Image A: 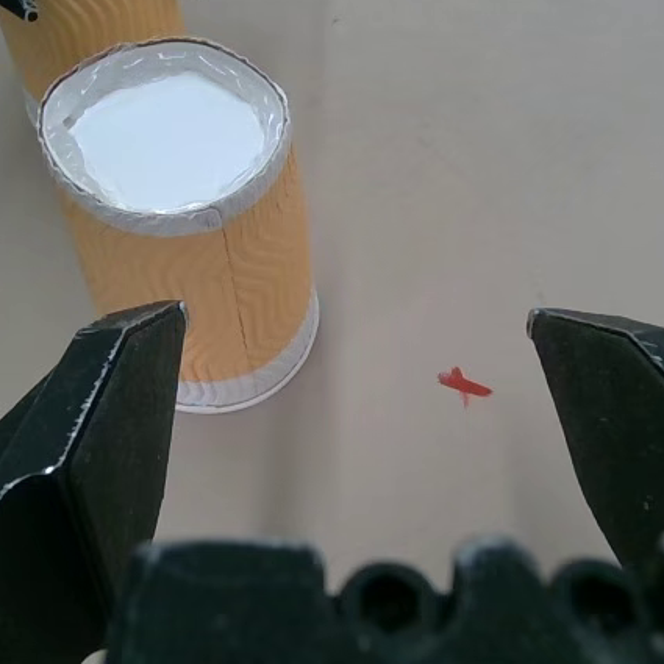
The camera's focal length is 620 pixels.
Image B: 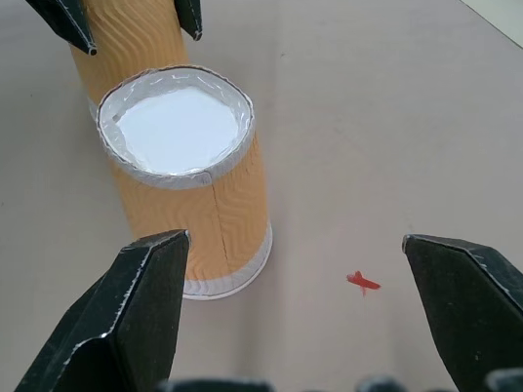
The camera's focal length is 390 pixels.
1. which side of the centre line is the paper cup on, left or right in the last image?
Left
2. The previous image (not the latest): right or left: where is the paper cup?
Left
